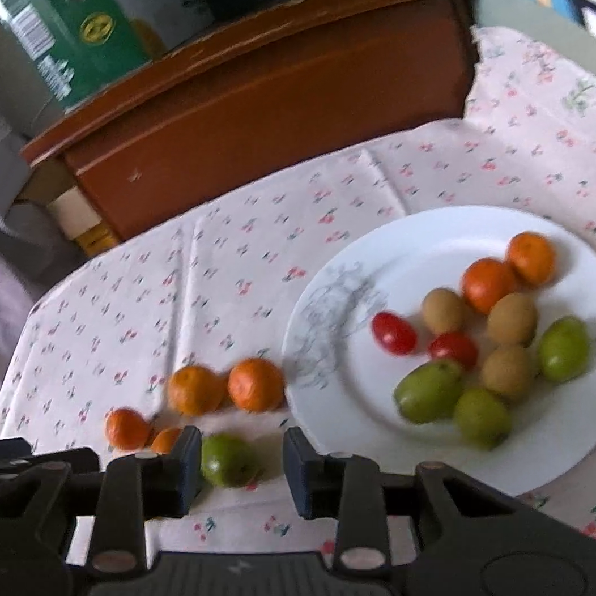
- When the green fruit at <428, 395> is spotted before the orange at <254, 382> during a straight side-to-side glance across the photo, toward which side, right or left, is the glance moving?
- left
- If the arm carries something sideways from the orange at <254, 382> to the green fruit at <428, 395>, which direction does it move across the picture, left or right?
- right
